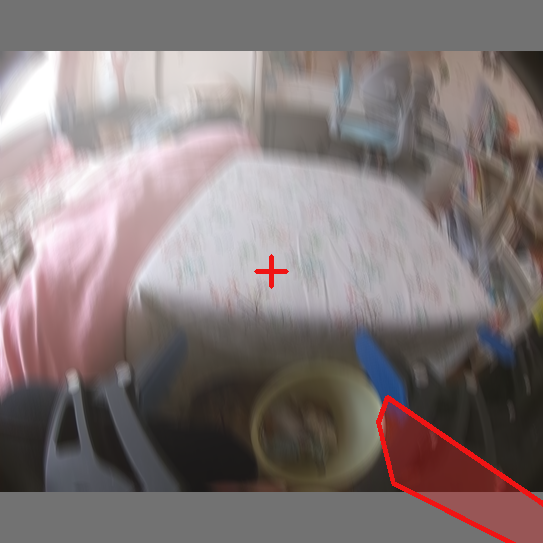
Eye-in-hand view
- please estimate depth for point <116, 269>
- approx. 0.201 meters
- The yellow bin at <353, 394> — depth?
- approx. 0.320 meters
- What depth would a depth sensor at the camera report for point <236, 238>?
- approx. 0.256 meters
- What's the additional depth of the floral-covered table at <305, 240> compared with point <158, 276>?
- approx. 0.065 meters
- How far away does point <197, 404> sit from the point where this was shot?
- approx. 0.362 meters
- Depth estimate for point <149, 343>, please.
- approx. 0.215 meters
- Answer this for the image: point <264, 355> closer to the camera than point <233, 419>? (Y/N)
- Y
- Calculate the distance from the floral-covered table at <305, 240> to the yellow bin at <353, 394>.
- approx. 0.295 meters
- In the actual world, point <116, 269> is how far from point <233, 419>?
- approx. 0.376 meters
